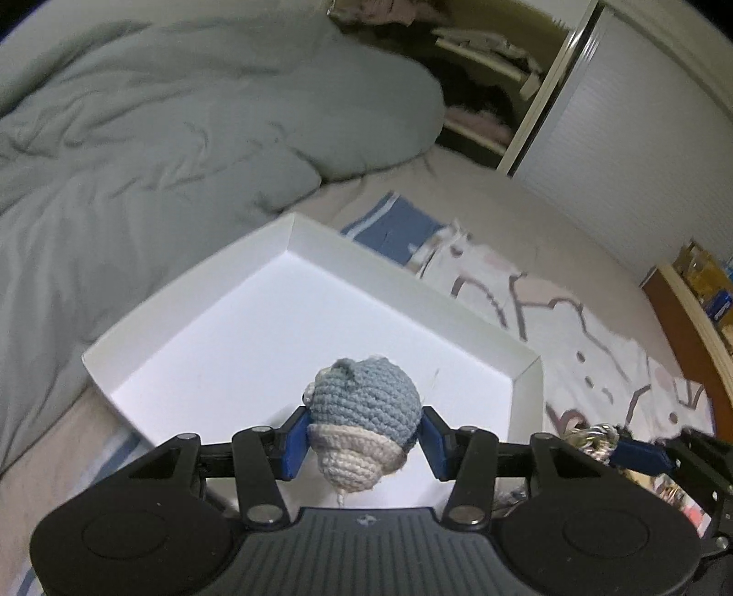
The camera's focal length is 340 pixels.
The estimated distance from the shallow white tray seen at (412,284) to the cartoon-print sheet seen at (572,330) is 0.31 meters.
Comparing the cartoon-print sheet with the shallow white tray, the object at greater depth is the cartoon-print sheet.
The width across the crocheted ball works out to 0.05 meters.
In this photo, of the grey-green duvet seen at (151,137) and the crocheted ball, the more distant one is the grey-green duvet.
